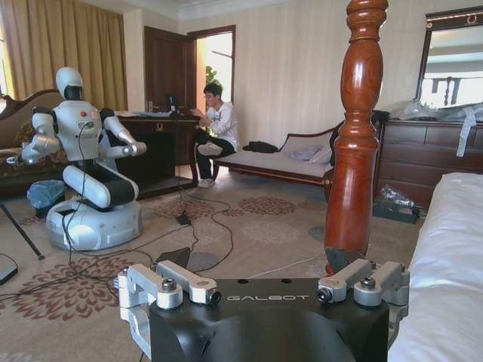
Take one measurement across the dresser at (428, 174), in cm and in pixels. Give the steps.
Real size ≈ 79.9 cm
Edge pixels: (427, 207), (431, 121)
Size in pixels = sqrt((431 - 427)^2 + (207 - 121)^2) = 86 px
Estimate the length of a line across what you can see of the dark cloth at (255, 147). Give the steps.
Real size ≈ 44.8 cm
Edge pixels: (244, 147), (275, 147)
Size in pixels = 275 - 244 = 31 px
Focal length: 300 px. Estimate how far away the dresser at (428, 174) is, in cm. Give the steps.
Distance from the camera = focal length * real size / size in pixels = 300 * 79.9 / 86 = 278.7 cm
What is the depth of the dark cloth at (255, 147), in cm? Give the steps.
Distance from the camera = focal length * real size / size in pixels = 300 * 44.8 / 31 = 433.5 cm
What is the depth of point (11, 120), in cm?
315.4
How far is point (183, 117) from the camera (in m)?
3.223
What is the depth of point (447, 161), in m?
2.642
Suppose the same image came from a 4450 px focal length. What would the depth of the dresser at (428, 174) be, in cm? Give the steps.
Distance from the camera = focal length * real size / size in pixels = 4450 * 79.9 / 86 = 4134.4 cm
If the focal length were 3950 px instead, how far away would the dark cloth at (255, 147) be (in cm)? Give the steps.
Distance from the camera = focal length * real size / size in pixels = 3950 * 44.8 / 31 = 5708.4 cm
